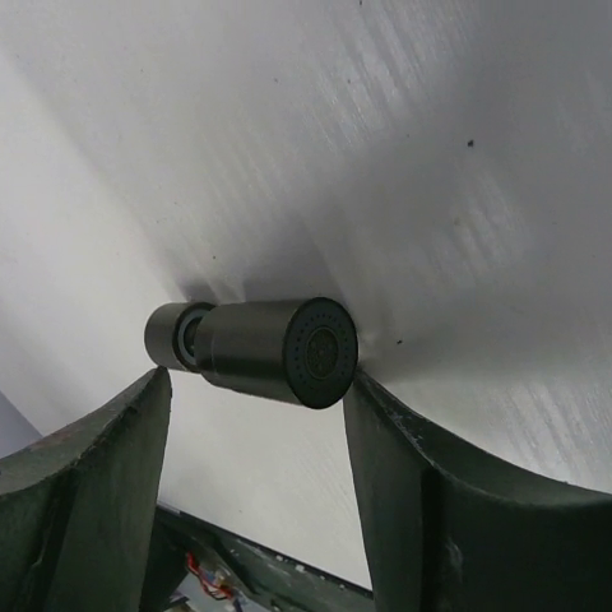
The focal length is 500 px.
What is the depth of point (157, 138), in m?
0.132
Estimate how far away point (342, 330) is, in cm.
12.6
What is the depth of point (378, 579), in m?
0.106
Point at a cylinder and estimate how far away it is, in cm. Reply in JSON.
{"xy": [287, 351], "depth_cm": 11.5}
